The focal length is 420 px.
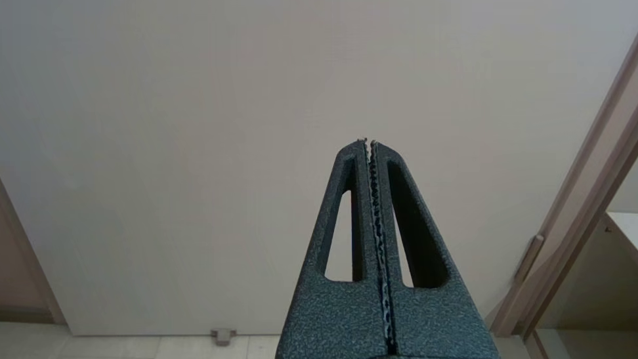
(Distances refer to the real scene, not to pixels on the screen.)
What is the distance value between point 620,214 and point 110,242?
0.888 meters

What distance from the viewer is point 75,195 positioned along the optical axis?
0.705m

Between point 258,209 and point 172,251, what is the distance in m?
0.194

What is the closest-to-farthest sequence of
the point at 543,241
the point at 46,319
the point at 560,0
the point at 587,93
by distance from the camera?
1. the point at 560,0
2. the point at 587,93
3. the point at 543,241
4. the point at 46,319

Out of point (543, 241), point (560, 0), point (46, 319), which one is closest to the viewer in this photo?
point (560, 0)

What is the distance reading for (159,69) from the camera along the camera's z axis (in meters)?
0.574

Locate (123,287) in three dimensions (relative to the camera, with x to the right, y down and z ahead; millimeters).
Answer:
(-388, 216, 847)

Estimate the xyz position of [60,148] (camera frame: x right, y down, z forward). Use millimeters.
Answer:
(-394, -47, 650)

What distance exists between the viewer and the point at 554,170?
2.247 ft

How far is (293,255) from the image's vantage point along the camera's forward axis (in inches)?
31.49

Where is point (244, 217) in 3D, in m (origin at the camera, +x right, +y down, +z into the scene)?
(-0.129, 0.067, 0.739)

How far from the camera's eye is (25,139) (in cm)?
64.0

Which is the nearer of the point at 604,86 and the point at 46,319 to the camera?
the point at 604,86

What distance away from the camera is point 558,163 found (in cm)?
67.5

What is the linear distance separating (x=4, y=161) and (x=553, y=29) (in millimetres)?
822

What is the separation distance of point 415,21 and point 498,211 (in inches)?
15.07

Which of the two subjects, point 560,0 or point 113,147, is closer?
point 560,0

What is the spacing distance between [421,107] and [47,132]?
55.2 centimetres

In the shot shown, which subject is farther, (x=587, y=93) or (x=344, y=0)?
(x=587, y=93)

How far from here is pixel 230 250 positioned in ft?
2.588

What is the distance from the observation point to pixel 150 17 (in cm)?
53.3

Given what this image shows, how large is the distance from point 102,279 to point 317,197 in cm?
46.4

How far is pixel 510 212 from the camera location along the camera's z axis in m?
0.742
